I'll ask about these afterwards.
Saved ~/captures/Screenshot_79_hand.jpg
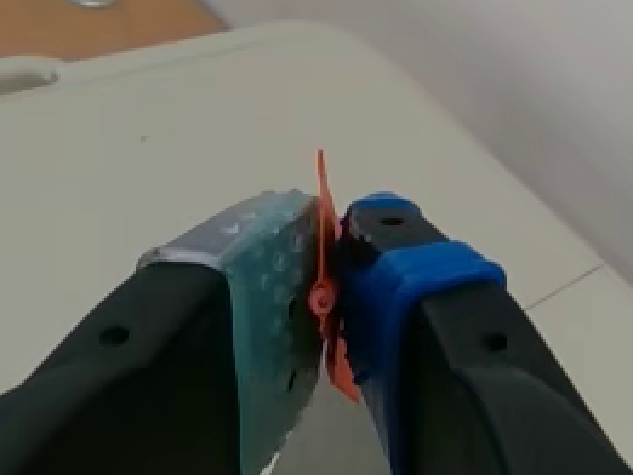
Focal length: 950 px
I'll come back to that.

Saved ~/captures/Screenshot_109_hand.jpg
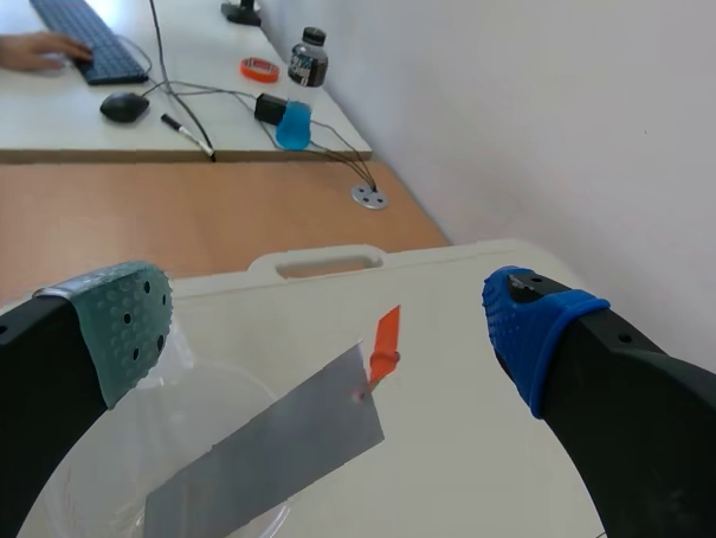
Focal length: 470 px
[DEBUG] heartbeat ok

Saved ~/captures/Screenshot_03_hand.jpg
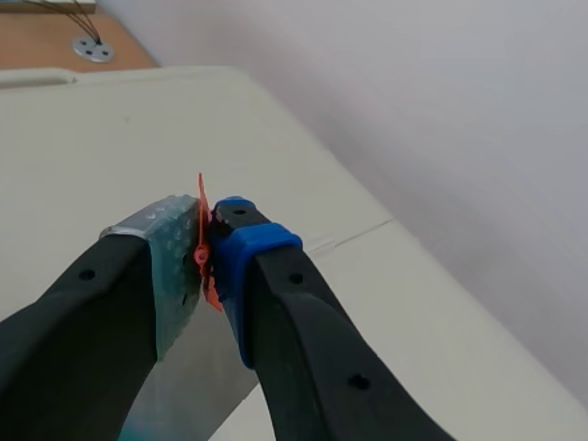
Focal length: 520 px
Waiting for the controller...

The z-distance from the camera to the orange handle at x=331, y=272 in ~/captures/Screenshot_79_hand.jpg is 5.1 in.
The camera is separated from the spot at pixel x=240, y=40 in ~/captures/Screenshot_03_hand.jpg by 31.3 in.
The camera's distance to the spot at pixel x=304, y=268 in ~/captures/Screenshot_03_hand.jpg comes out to 3.8 in.
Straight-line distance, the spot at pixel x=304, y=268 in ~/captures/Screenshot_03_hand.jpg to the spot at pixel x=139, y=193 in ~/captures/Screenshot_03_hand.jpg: 13.4 in.
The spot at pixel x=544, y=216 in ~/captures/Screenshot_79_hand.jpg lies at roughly 22.6 in from the camera.
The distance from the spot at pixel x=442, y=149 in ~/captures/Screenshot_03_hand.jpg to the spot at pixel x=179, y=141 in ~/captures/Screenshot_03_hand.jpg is 12.7 in.
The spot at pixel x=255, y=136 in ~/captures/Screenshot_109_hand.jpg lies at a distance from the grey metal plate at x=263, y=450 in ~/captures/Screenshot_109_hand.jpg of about 31.5 in.
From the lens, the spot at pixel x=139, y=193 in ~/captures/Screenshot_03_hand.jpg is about 16.2 in away.
